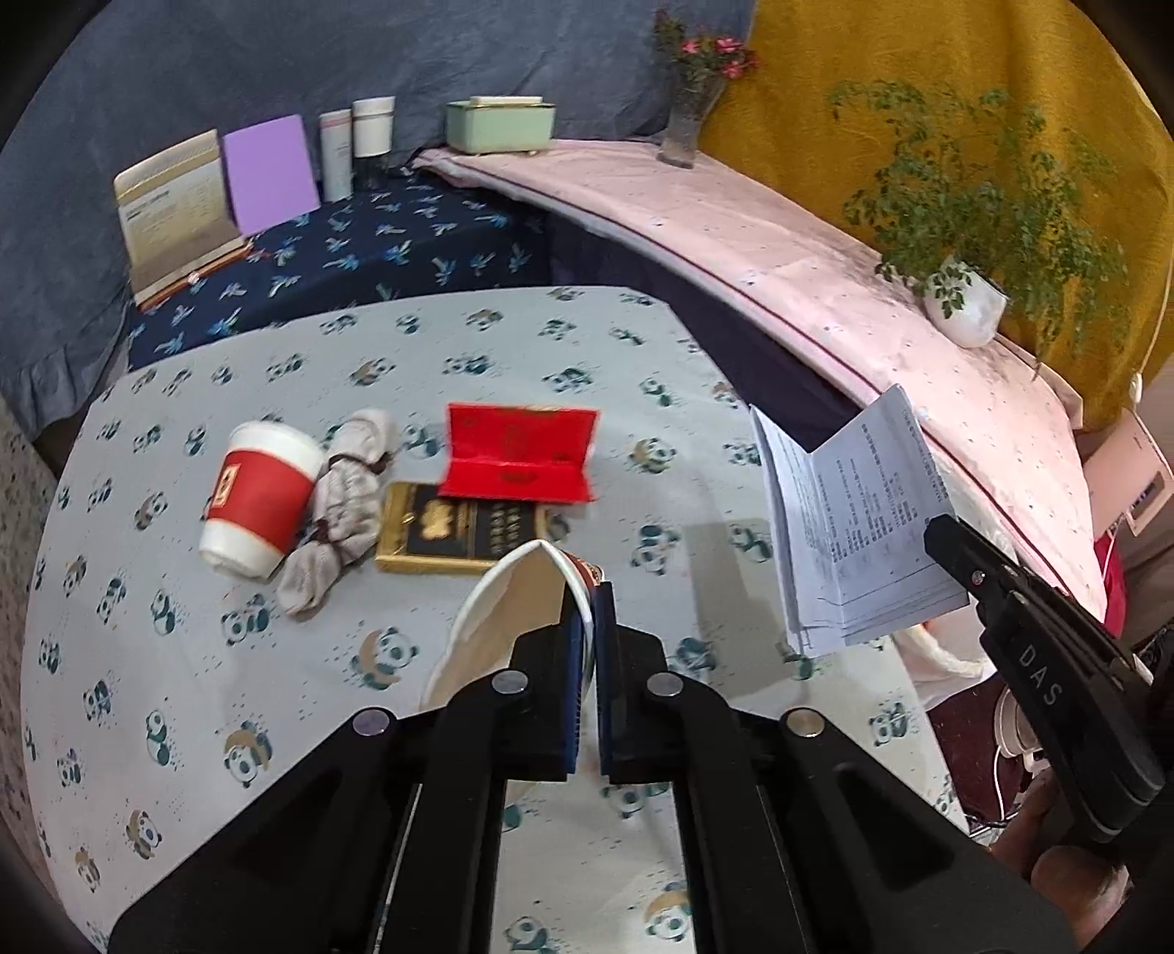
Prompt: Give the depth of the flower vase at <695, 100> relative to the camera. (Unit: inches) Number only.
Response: 30.8

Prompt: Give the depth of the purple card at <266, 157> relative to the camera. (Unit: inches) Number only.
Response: 19.7

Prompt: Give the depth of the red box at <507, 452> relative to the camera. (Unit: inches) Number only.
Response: 11.1

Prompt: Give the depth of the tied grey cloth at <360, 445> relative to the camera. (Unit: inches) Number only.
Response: 9.4

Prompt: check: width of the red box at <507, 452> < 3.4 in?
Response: yes

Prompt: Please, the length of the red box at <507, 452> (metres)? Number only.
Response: 0.086

